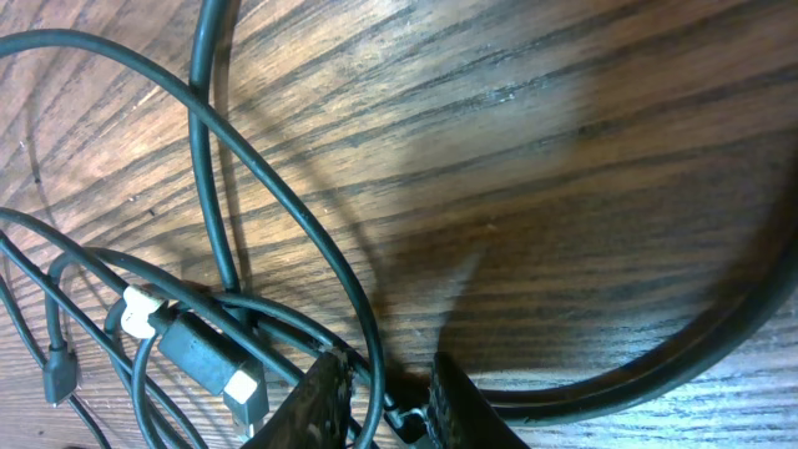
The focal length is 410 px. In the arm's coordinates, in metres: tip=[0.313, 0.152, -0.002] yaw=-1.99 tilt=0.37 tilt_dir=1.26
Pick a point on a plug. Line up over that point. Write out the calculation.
Plug: pixel (62, 369)
Spot straight below the gripper: (394, 371)
Error right in the image ~ -0.161 m
Error up in the image ~ -0.065 m
Image right, in the arm's axes = (cos(yaw), sin(yaw)) = (cos(-1.99), sin(-1.99)) = (-0.407, -0.913)
Image up, in the arm's axes = (-sin(yaw), cos(yaw)) = (0.913, -0.407)
Move = error right * image right + error up * image up = -0.161 * (-0.407, -0.913) + (-0.065) * (0.913, -0.407) = (0.006, 0.173) m
Goal = tip + move = (0.313, 0.152) + (0.006, 0.173) = (0.319, 0.325) m
Length of the move = sqrt(0.006**2 + 0.173**2) = 0.173 m
Already lined up (within 0.02 m)? 0.173 >= 0.02, so no
